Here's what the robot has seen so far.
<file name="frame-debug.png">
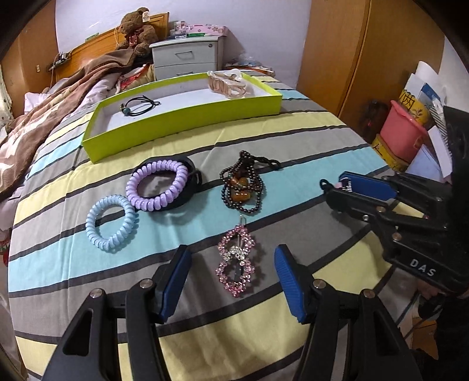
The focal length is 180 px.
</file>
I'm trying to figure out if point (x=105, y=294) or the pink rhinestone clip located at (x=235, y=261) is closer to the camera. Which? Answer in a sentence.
Point (x=105, y=294) is closer.

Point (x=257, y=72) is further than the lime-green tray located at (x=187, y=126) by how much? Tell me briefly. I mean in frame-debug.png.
Just about 200 millimetres.

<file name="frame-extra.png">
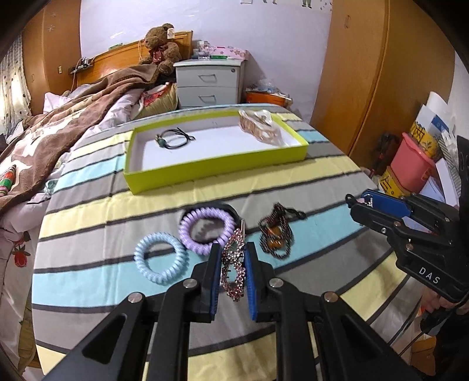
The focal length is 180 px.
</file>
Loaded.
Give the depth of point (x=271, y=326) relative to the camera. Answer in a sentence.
Point (x=271, y=326) sits about 126 millimetres away.

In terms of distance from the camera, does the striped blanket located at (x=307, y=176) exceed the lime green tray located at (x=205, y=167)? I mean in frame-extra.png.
yep

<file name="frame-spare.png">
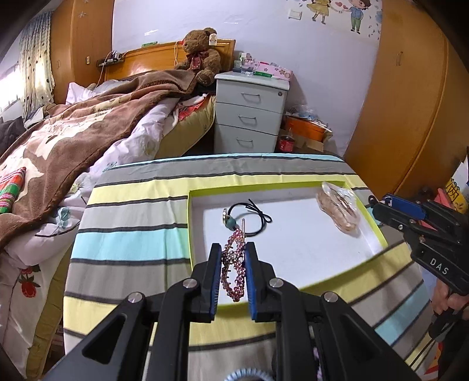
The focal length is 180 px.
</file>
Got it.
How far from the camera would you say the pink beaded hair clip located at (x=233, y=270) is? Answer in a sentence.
It's roughly 121 millimetres from the lens.

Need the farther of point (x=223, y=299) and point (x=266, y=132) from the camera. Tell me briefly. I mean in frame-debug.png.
point (x=266, y=132)

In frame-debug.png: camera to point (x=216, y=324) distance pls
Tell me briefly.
About 95 millimetres.

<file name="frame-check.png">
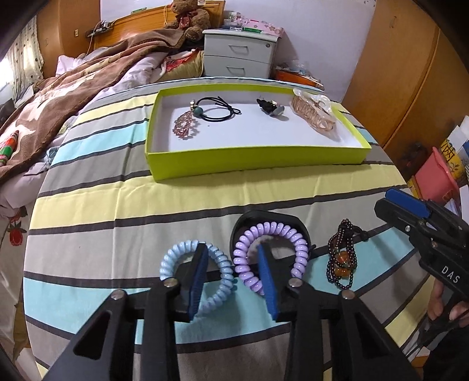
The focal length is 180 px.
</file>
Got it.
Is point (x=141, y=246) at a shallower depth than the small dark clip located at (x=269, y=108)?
yep

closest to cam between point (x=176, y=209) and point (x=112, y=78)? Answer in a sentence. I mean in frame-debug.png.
That would be point (x=176, y=209).

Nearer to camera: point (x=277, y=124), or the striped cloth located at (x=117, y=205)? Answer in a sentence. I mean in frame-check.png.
The striped cloth located at (x=117, y=205) is nearer the lens.

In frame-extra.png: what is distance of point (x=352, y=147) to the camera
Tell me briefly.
704 millimetres from the camera.

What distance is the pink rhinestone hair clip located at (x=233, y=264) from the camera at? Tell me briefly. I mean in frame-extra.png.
121 millimetres, roughly.

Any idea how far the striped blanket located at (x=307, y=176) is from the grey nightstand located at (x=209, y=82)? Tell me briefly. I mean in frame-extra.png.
Estimated: 946 millimetres.

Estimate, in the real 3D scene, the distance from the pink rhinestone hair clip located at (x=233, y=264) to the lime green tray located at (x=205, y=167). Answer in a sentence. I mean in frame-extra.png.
It's about 140 millimetres.

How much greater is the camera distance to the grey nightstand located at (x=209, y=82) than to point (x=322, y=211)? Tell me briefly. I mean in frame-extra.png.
Close to 672 millimetres.

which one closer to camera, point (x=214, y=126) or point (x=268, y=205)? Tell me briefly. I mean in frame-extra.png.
Point (x=268, y=205).

